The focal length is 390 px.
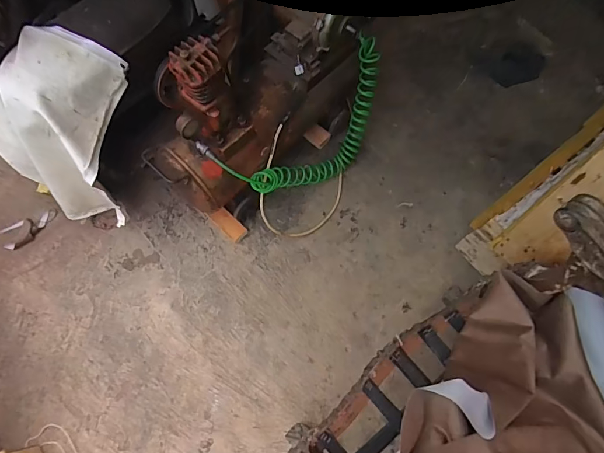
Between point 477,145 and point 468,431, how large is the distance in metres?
0.978

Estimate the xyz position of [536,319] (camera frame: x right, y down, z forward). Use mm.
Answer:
(444, 176, 759)

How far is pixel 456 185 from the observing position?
50.20 inches

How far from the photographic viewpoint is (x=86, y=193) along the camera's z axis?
3.603 ft

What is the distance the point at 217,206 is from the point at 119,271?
1.285 ft

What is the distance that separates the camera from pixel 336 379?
1.086 metres

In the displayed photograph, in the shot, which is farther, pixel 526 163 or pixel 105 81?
pixel 526 163

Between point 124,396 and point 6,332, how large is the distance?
0.403 meters

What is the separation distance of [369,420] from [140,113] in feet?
3.688

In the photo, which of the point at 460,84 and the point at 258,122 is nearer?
the point at 258,122

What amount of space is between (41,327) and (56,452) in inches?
13.23

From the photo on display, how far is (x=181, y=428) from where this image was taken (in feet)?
3.417

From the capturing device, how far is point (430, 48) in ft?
4.636

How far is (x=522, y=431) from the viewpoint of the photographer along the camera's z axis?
24.56 inches

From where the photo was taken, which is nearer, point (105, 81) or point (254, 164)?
point (105, 81)

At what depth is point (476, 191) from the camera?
1.277m

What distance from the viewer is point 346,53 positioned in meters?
1.025

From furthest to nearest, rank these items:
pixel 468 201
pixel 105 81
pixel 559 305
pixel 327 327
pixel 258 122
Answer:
1. pixel 468 201
2. pixel 327 327
3. pixel 258 122
4. pixel 105 81
5. pixel 559 305

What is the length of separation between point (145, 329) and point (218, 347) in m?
0.219

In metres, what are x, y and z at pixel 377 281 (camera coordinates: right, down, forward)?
(0.225, 0.165, 1.188)

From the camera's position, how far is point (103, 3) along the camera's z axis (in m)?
0.840

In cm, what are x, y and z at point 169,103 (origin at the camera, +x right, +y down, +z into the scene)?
(-32.4, -30.2, 95.2)

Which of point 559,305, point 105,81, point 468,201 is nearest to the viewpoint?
point 559,305
